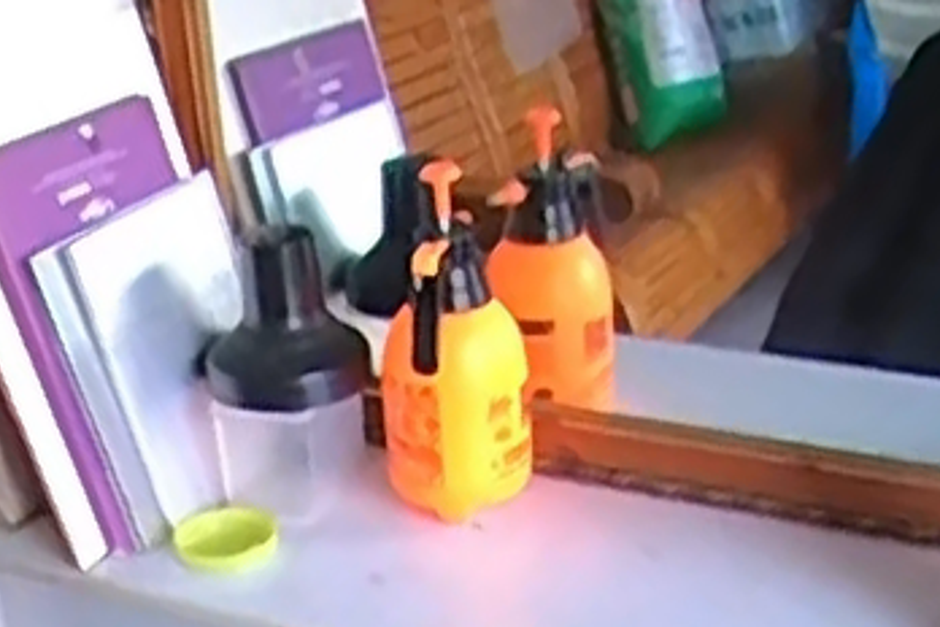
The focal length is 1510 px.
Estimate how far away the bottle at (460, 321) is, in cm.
133.9
